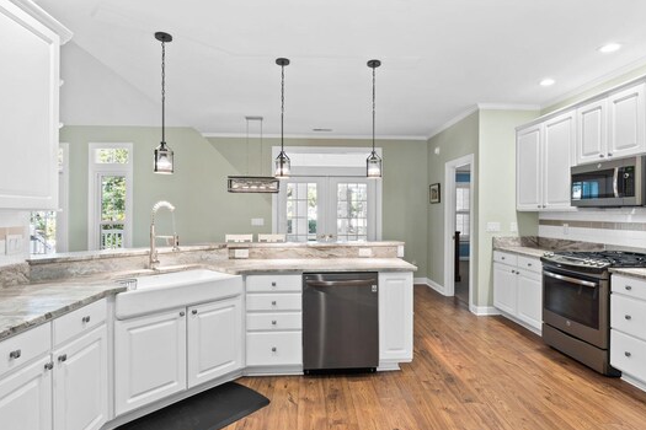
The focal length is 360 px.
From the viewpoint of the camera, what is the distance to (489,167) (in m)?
4.52

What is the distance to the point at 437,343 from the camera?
11.8 ft

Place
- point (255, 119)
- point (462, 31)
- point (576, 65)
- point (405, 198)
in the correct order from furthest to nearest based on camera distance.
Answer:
1. point (405, 198)
2. point (255, 119)
3. point (576, 65)
4. point (462, 31)

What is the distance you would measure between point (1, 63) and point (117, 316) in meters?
1.39

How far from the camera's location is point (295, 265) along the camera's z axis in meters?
2.97

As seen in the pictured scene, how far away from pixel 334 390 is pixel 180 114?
434 cm

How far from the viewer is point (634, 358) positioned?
8.45ft

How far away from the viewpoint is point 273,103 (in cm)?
463

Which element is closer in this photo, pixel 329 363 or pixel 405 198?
pixel 329 363

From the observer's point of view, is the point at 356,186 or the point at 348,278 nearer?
the point at 348,278

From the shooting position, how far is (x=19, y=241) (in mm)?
2250

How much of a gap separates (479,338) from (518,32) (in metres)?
2.87

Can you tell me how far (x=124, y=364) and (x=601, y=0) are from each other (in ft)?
12.2

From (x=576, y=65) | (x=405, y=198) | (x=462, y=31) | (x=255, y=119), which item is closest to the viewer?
(x=462, y=31)

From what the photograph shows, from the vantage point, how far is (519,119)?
14.9 ft

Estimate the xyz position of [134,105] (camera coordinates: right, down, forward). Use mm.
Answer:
(-2796, -1634, 5388)

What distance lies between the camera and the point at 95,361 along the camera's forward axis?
1.94 meters

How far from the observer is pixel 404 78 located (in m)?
3.65

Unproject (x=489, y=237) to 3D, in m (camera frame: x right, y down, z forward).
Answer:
(2.10, 0.29, 4.51)

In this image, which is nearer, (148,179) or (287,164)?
(287,164)

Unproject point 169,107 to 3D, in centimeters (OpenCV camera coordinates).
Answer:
(-208, -145, 490)

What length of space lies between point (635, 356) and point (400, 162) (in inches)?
175

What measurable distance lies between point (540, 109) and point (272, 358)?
4.37 metres
